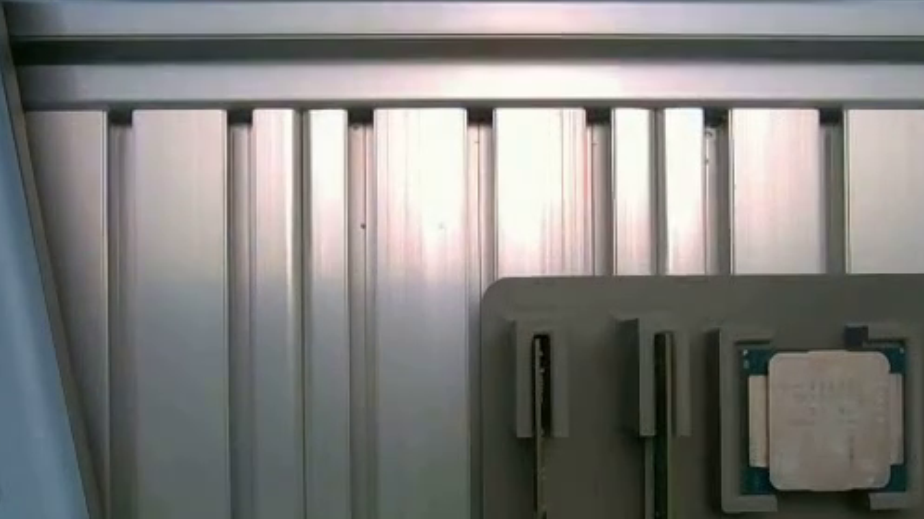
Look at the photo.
Can you estimate how wide the square silver processor chip actually is? In centimetres, please. 4.0 centimetres
